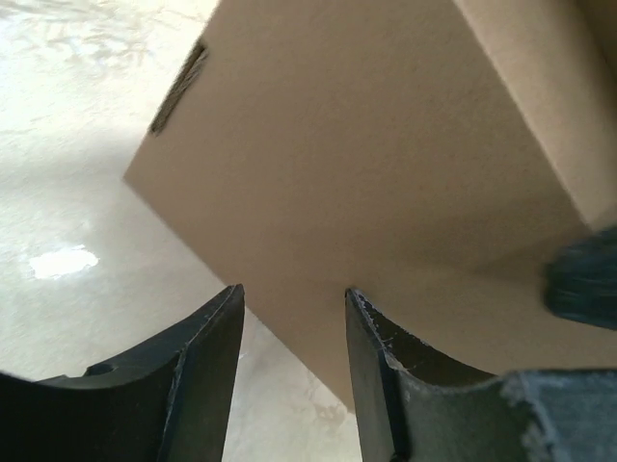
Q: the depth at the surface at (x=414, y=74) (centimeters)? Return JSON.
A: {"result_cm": 9.3}
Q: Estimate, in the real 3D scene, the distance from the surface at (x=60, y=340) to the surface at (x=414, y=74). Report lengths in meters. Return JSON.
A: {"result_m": 0.179}
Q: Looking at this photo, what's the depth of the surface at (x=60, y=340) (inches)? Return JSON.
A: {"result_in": 6.5}
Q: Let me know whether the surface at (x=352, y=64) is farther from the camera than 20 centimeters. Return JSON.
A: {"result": false}
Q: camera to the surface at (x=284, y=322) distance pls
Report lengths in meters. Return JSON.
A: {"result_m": 0.211}
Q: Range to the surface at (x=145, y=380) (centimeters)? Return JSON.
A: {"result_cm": 6.3}
